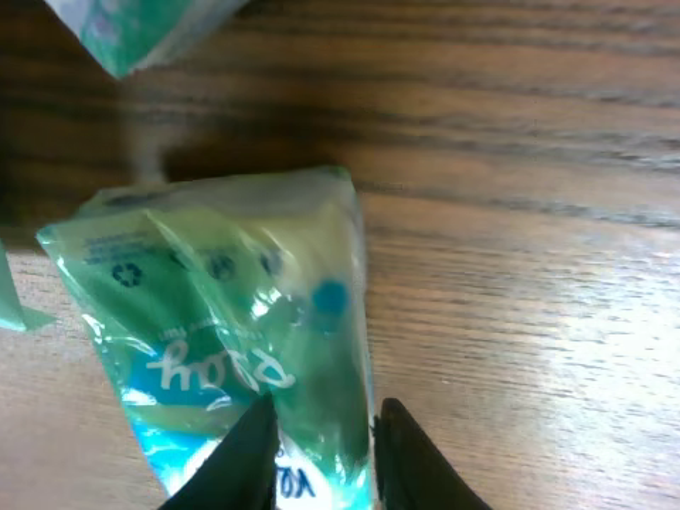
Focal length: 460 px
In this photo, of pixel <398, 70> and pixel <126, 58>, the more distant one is pixel <398, 70>.
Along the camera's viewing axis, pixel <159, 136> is 0.094 m out.
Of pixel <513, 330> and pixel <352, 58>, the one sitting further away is pixel <513, 330>.
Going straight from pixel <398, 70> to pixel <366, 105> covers 0.008 m.
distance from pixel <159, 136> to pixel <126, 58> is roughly 0.036 m
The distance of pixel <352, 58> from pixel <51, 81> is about 0.063 m.
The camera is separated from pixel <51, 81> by 0.092 m.
